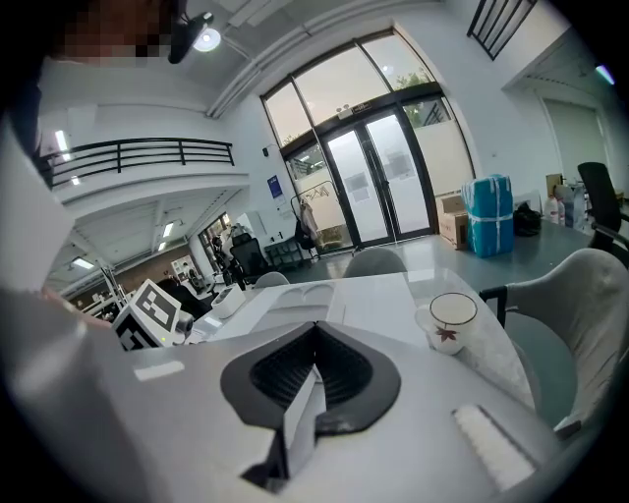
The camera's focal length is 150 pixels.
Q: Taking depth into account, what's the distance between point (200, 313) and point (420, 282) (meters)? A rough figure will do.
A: 2.1
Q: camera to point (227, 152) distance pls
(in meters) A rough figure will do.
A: 2.9
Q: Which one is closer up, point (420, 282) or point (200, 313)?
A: point (420, 282)
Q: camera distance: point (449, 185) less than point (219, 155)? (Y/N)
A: Y
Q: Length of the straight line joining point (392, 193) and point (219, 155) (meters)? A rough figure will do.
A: 3.8
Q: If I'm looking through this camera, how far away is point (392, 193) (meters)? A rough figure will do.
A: 2.3
